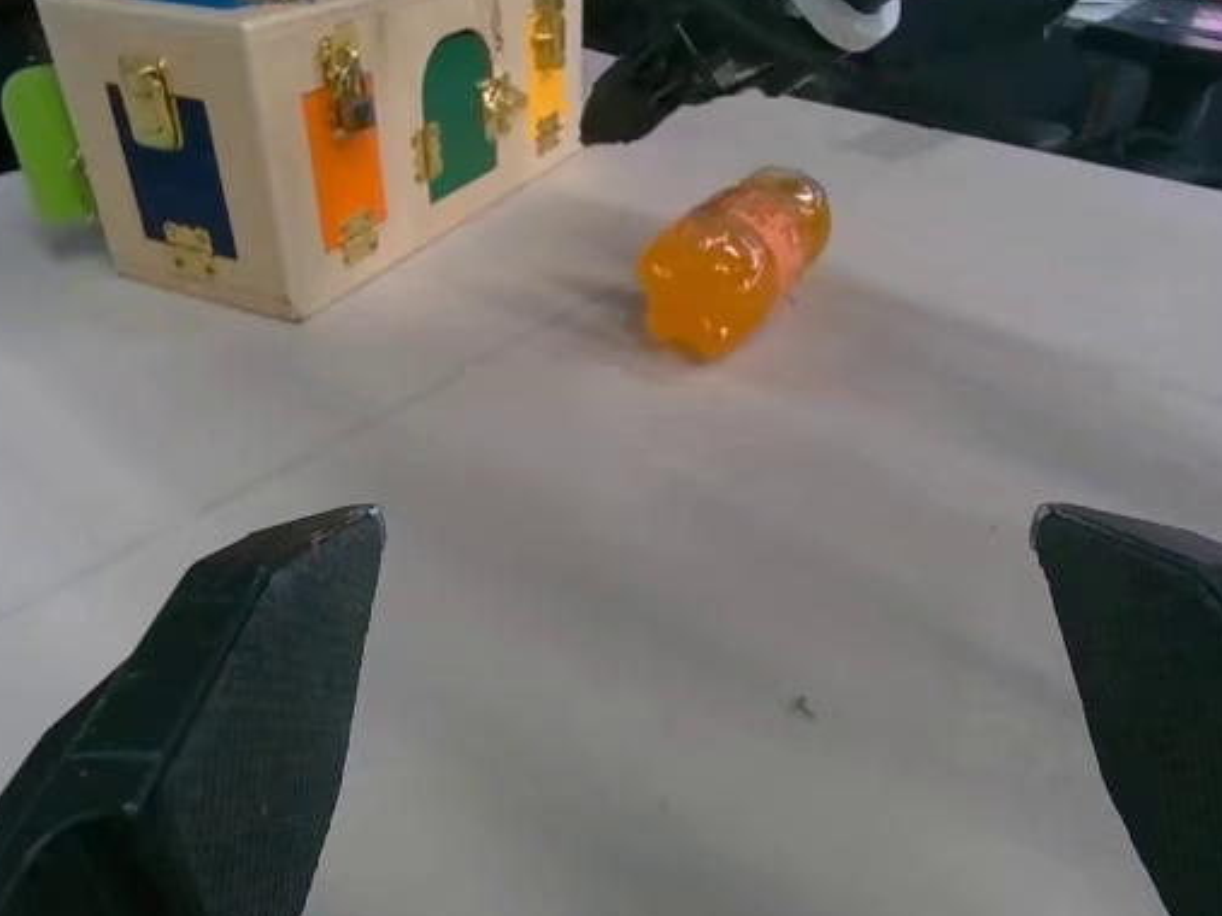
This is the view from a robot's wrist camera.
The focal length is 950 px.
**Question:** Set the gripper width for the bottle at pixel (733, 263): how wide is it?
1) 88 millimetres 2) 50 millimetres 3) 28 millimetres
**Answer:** 2) 50 millimetres

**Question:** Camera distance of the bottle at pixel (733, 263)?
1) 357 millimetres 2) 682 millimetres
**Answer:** 1) 357 millimetres

